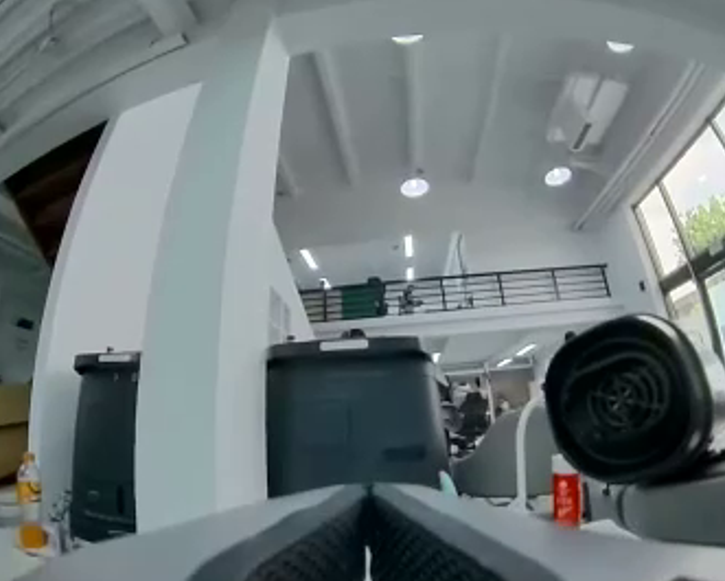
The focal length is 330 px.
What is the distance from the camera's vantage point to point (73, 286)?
1.110 metres

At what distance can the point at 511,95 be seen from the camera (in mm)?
4709

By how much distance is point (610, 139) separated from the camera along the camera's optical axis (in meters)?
5.075

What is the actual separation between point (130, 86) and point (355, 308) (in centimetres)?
554.5

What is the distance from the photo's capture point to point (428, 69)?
4409 millimetres

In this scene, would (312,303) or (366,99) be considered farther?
(312,303)

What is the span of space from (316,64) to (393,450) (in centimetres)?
508.1

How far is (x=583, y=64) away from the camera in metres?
3.944

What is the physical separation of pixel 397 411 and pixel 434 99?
17.687 ft

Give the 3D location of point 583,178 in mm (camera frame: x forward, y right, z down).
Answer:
(6123, 4626, -2441)

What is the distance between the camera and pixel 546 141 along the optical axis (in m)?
5.470

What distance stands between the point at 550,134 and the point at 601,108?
0.993m

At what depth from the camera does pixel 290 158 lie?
5.985 m

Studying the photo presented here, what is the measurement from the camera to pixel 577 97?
4481 mm

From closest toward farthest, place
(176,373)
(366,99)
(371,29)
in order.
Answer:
(176,373) < (371,29) < (366,99)

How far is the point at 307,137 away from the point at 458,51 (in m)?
2.786

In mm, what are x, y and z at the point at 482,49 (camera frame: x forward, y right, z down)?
(4053, 1682, -3449)

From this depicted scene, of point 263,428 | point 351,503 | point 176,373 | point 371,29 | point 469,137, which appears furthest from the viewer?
point 469,137

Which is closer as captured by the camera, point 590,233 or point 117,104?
point 117,104

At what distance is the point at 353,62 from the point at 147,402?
5.133m

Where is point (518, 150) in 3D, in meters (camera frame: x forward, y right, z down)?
(5.775, 2.923, -2.705)

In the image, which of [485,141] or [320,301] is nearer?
[485,141]

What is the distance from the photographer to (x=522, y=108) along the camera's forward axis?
4.900 meters
